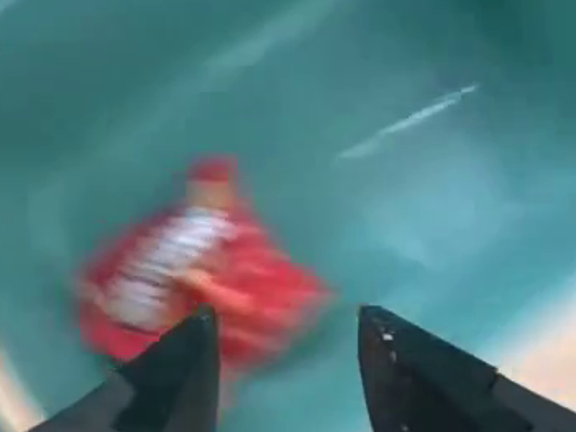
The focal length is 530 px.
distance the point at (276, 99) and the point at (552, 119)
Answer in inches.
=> 4.0
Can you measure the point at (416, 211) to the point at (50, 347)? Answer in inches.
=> 5.6
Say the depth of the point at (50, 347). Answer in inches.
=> 7.3
